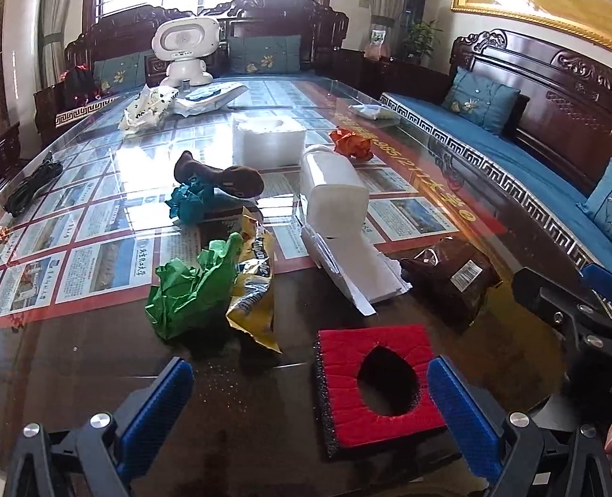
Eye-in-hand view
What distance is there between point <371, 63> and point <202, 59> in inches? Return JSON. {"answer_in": 42.0}
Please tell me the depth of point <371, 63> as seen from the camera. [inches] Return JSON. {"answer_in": 58.9}
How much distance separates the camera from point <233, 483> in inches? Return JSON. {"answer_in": 4.2}
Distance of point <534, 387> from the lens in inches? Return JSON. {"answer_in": 6.1}
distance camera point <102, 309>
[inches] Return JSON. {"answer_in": 7.0}
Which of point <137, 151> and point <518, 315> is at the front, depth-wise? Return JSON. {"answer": "point <518, 315>"}
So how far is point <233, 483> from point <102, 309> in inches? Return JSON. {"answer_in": 6.2}
